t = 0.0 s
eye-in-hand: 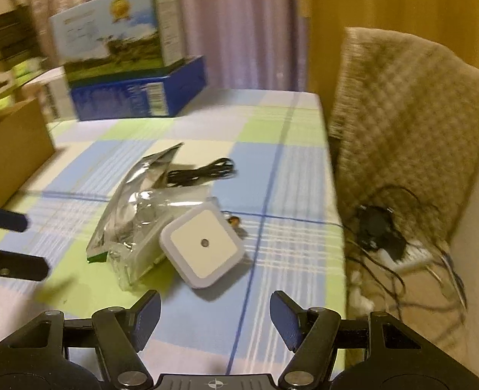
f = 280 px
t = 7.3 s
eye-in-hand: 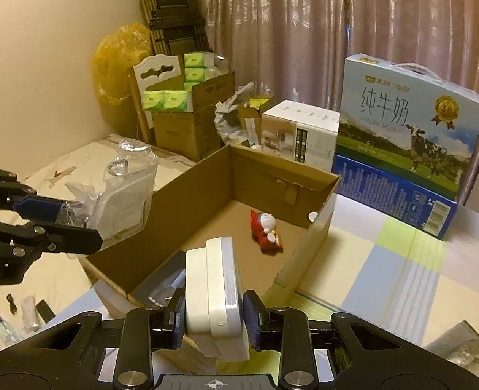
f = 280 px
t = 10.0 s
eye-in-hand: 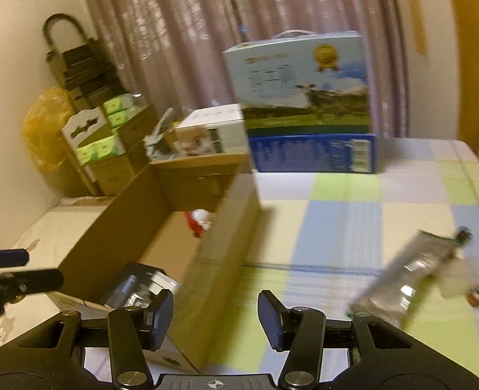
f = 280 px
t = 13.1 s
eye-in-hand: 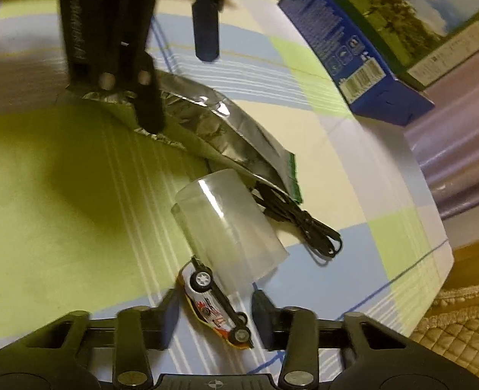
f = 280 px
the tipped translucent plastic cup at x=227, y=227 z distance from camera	0.181 metres
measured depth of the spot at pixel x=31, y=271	0.123 metres
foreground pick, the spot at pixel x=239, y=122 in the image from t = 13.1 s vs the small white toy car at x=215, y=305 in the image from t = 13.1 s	the small white toy car at x=215, y=305 in the image from t = 13.1 s
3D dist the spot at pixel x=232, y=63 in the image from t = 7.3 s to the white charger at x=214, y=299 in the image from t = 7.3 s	1.932 metres
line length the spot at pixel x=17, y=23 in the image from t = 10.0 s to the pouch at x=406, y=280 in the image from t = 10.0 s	2.150 metres
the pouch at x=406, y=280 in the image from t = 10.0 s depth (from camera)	0.323 metres
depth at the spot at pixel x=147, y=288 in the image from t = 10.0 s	0.372 metres
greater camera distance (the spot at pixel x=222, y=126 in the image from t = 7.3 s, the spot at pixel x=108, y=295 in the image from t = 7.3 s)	the spot at pixel x=222, y=126 in the image from t = 7.3 s
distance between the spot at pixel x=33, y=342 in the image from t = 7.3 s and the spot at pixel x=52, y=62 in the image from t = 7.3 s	1.630 metres
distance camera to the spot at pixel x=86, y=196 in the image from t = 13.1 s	0.159 metres
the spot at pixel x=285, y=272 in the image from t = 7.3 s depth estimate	0.296 metres
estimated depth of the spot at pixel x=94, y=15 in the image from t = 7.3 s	1.222 metres
